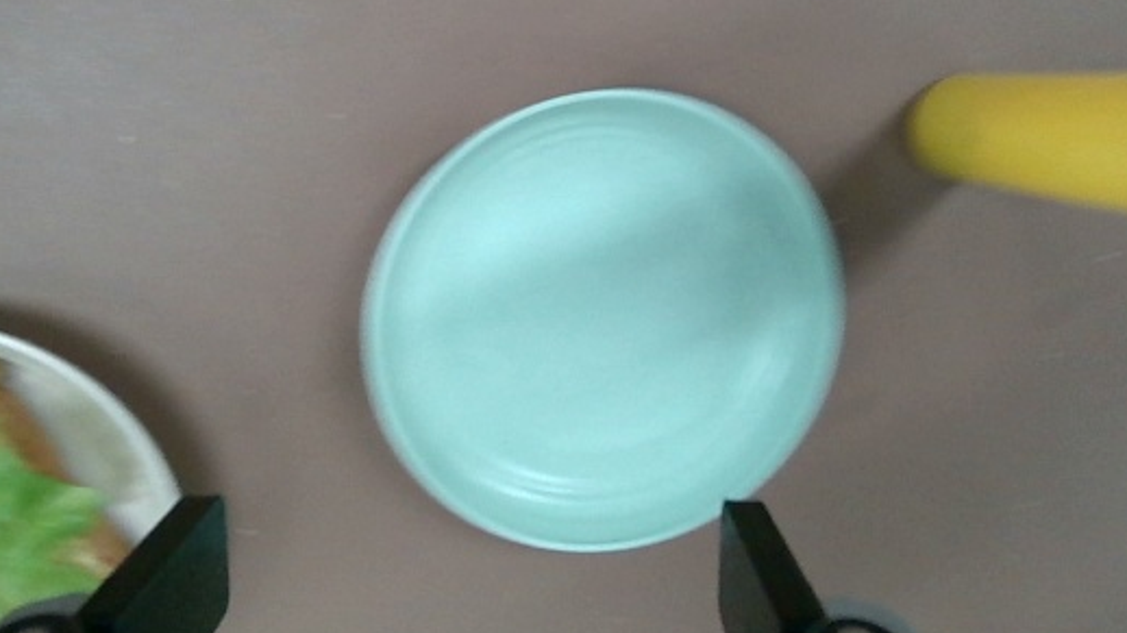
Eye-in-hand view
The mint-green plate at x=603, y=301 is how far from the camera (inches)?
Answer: About 14.5 in.
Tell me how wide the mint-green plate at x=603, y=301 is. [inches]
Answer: About 8.0 in.
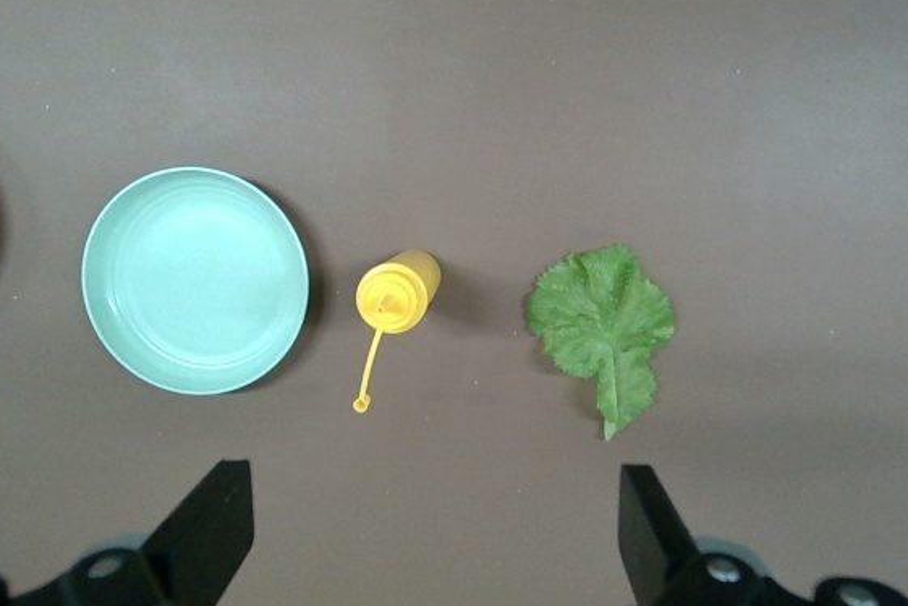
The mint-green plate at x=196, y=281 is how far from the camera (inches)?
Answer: About 22.0 in.
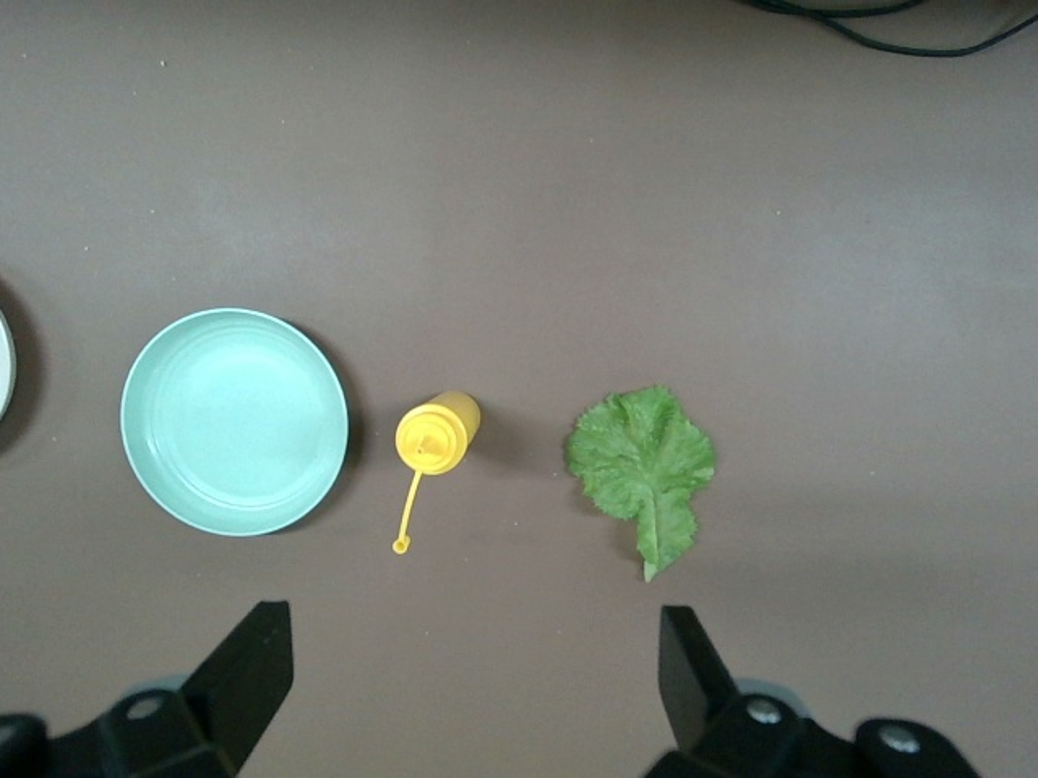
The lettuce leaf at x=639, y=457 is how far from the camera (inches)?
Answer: About 21.7 in.
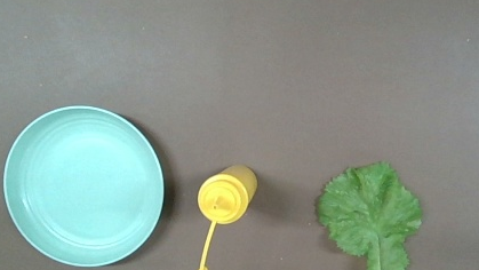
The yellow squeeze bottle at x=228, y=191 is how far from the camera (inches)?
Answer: About 16.1 in.
